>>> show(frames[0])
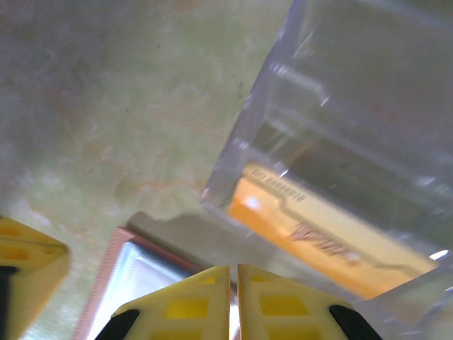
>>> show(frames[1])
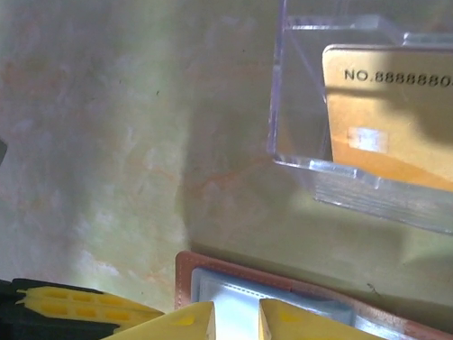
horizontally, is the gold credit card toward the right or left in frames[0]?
Right
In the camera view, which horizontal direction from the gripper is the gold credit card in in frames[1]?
Right
